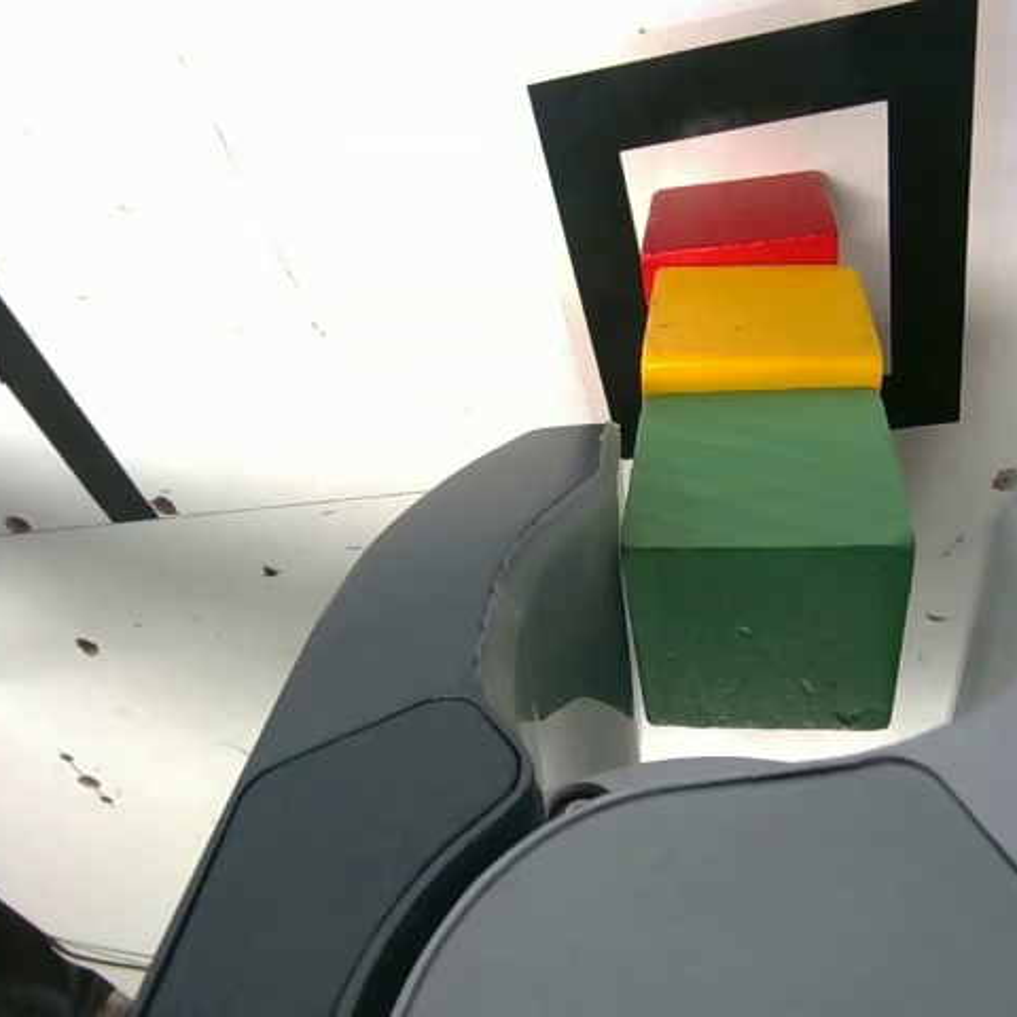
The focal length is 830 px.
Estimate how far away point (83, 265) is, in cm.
23.2
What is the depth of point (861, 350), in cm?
13.7
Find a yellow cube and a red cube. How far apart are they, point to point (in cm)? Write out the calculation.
Yellow cube: pixel (755, 327), depth ~ 14.7 cm
Red cube: pixel (759, 221), depth ~ 17.5 cm
Offset across the image ~ 2.9 cm
Depth offset = 17.5 - 14.7 = 2.8 cm
Total distance = sqrt(offset across the image**2 + depth offset**2) = sqrt(2.9**2 + 2.8**2) = 4.0 cm
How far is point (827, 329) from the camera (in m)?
0.143
